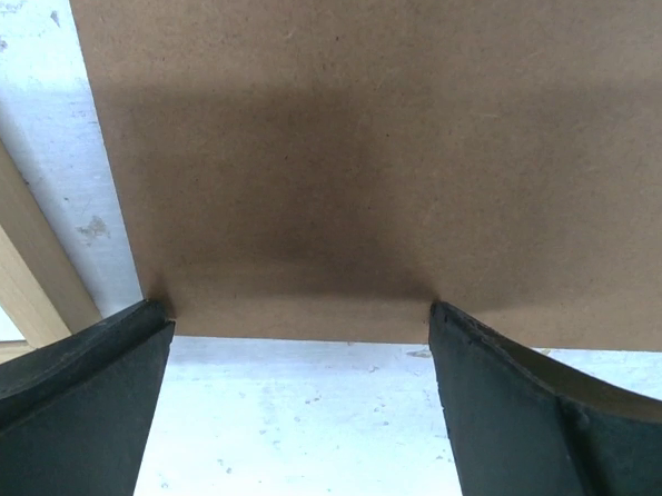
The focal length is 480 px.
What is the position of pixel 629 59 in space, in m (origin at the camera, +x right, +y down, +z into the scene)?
(0.063, -0.040, 0.104)

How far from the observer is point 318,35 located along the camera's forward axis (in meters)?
0.10

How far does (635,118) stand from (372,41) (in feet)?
0.21

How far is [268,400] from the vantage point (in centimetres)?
18.4

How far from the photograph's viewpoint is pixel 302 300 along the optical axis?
0.487 ft

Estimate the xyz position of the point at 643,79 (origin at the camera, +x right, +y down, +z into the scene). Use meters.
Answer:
(0.068, -0.037, 0.107)

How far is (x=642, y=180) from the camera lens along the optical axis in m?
0.12

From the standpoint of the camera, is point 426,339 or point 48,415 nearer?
point 48,415

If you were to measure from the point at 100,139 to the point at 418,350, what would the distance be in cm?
11.8

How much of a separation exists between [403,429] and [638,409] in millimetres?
141

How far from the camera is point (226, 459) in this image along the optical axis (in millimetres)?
213

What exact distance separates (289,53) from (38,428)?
3.34 inches

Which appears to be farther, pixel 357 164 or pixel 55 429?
pixel 357 164

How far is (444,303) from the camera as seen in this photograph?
141 millimetres

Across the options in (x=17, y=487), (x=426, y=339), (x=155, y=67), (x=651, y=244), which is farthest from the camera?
(x=426, y=339)

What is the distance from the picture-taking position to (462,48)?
0.334 feet

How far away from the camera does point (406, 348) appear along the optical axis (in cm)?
16.6

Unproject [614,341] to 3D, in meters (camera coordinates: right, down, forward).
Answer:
(0.096, 0.032, 0.165)

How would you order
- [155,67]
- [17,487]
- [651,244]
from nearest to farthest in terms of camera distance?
[17,487] < [155,67] < [651,244]

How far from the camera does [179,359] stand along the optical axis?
0.17m

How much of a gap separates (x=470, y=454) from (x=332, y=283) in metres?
0.06

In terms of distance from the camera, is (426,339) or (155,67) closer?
(155,67)

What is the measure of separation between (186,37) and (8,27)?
0.04 metres
